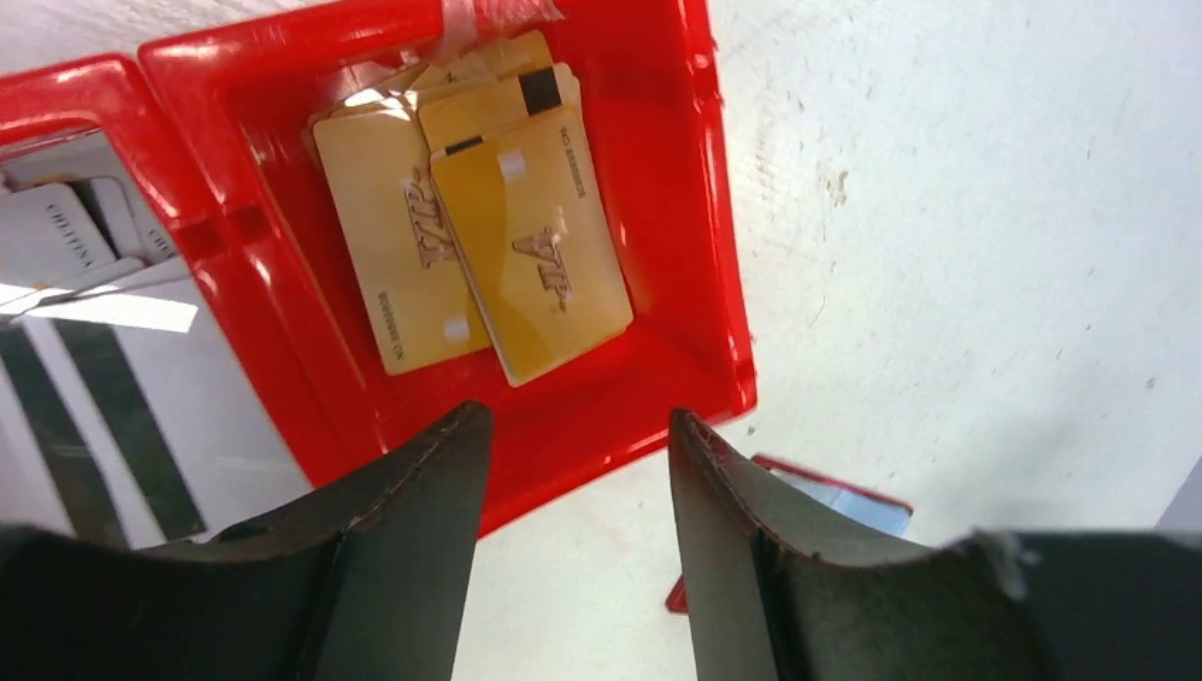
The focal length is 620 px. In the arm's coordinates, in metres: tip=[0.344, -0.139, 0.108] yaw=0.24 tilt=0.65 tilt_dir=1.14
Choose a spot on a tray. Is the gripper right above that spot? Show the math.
Tray: at (716, 284)
Going straight down, the gripper lands at: (486, 313)
Error right in the picture ≈ 0.053 m
Error up in the picture ≈ 0.021 m
Picture right, in the arm's axes = (cos(yaw), sin(yaw)) = (cos(0.24), sin(0.24)) = (0.971, 0.238)
Picture up, in the arm's axes = (-sin(yaw), cos(yaw)) = (-0.238, 0.971)
Move = error right × picture right + error up × picture up = 0.053 × (0.971, 0.238) + 0.021 × (-0.238, 0.971) = (0.046, 0.033) m
New position = tip + move = (0.344, -0.139) + (0.046, 0.033) = (0.390, -0.106) m
Length of the move = √(0.046² + 0.033²) = 0.057 m
Lined up (within 0.02 m)? 0.057 ≥ 0.02, so no
